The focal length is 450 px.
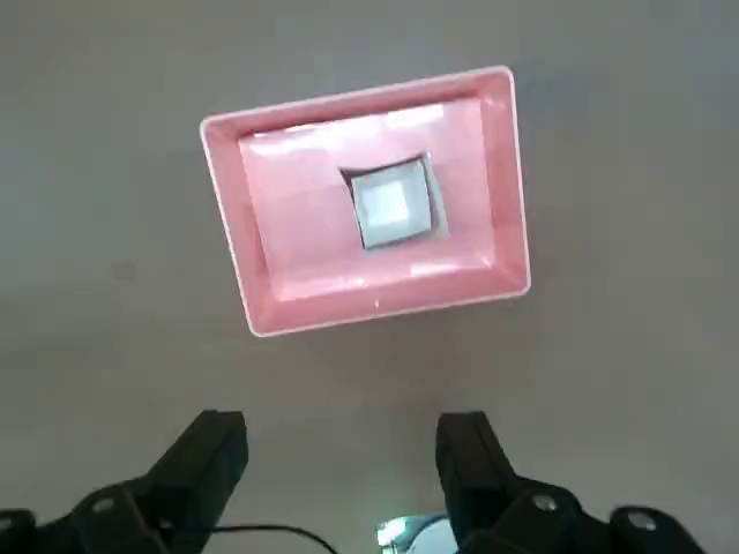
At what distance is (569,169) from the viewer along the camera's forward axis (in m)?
0.564

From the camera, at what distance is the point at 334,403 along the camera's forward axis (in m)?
0.644

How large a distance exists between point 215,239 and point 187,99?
171mm

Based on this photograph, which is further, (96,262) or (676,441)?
(676,441)

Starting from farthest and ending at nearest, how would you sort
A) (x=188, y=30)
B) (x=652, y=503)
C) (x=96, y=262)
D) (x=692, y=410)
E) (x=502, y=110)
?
(x=652, y=503) > (x=692, y=410) > (x=96, y=262) > (x=188, y=30) > (x=502, y=110)

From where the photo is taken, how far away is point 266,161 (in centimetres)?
55.3

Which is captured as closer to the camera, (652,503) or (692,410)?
(692,410)

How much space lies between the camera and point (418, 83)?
442mm

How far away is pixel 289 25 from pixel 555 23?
12.27 inches

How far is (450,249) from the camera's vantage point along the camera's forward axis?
58.7cm

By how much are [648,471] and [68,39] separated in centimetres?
98.4

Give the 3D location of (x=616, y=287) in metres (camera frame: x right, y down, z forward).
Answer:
(0.332, 0.008, 0.607)

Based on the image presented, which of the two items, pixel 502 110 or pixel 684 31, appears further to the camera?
pixel 684 31

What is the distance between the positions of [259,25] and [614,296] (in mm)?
569

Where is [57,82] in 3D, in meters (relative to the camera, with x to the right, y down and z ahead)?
(-0.374, -0.236, 0.524)

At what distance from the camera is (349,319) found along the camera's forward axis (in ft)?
1.650

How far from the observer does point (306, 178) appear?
55.9cm

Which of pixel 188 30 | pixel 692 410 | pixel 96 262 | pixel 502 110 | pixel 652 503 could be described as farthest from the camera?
pixel 652 503

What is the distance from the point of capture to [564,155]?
0.559 meters

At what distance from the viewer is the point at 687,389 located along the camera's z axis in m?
0.651

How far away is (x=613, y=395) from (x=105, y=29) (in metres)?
0.816

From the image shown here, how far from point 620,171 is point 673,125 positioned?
0.082 metres

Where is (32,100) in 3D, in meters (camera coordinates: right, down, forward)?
(-0.406, -0.216, 0.528)
